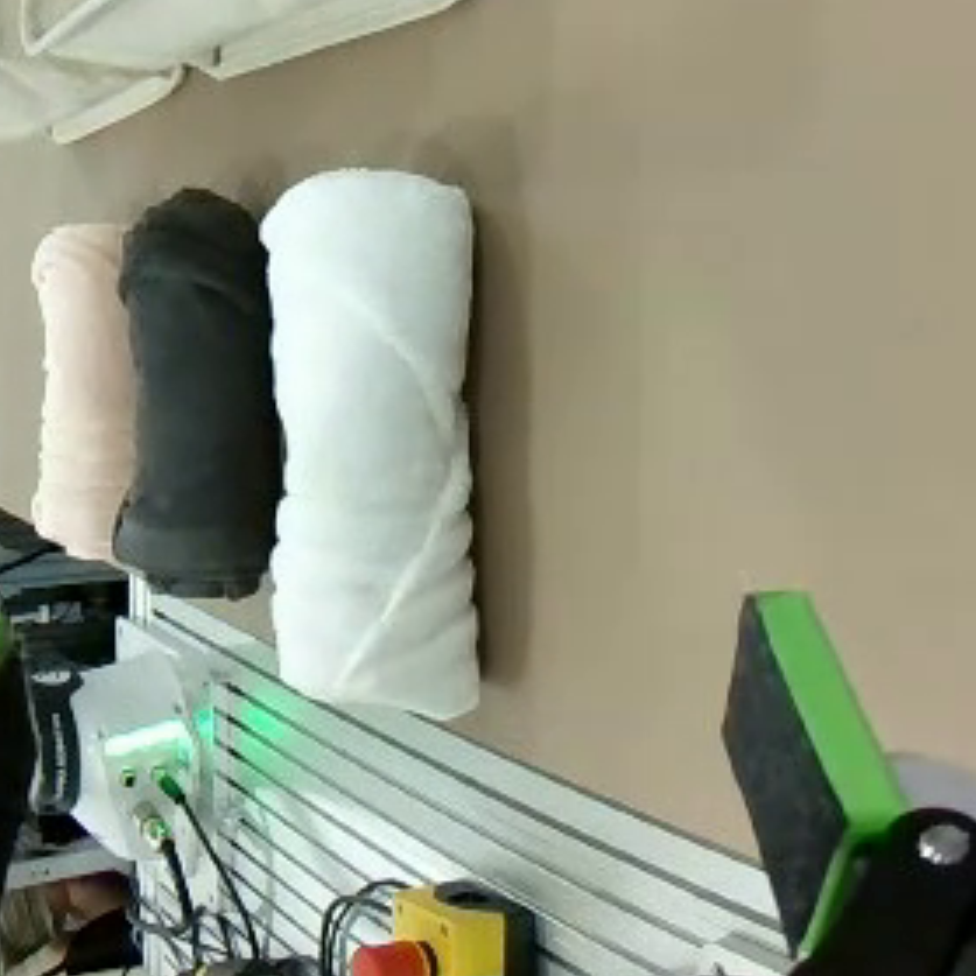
How about the white towel located at [376, 620], does it exceed 13 centimeters across?
no
Next: overall length of the white towel located at [376, 620]. Reply in plain English.
I'd say 20.6 centimeters.
So which is further, the dark grey towel located at [197, 526] or the white towel located at [376, 620]? Reply in plain English.
The dark grey towel.
If you measured straight from the white towel located at [376, 620] to the dark grey towel located at [197, 526] with a ruler, what would you get? Reply in plain English.
Looks like 18.6 centimeters.
